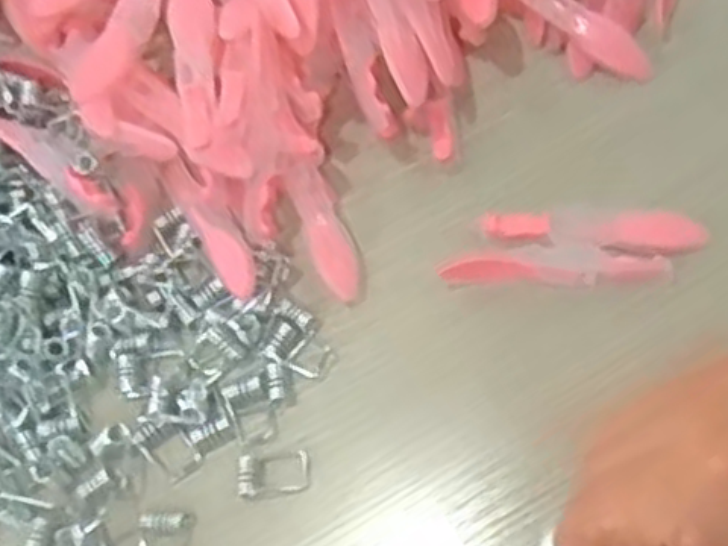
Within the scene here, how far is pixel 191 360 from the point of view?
345 mm

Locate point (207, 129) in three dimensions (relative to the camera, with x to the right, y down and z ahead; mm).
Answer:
(-49, -47, 338)

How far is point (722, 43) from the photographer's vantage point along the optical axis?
344mm

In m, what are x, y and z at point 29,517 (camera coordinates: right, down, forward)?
(-0.106, 0.081, 0.331)

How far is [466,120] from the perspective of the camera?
36.2 cm

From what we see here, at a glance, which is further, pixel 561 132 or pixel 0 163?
pixel 0 163

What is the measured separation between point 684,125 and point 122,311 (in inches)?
8.40

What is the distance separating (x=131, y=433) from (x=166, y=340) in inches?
1.38

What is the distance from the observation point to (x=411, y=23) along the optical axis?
0.349 m

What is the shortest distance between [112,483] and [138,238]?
89 millimetres

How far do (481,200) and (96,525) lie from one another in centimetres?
17.0

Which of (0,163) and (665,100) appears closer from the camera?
(665,100)

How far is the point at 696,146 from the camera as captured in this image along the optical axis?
335 millimetres

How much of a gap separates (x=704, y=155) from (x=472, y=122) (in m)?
0.088

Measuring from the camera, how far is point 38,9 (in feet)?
1.312

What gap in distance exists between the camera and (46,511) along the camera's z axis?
328mm

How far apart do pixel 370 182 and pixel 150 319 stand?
3.61 inches

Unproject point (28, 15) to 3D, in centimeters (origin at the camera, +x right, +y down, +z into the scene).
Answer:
(-12.4, -9.8, 40.9)

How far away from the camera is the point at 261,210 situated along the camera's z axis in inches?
13.64

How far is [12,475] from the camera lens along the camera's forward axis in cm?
33.6
